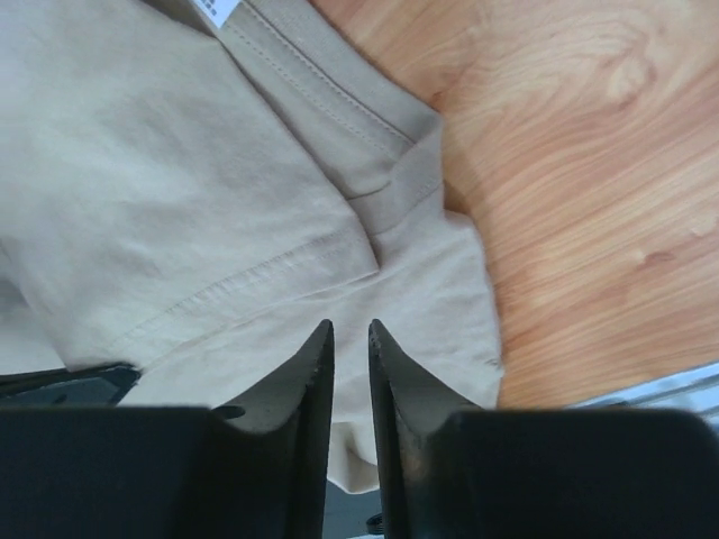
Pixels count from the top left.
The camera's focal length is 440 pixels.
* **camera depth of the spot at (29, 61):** 15.8 centimetres
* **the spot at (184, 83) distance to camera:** 16.4 centimetres
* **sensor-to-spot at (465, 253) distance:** 18.9 centimetres
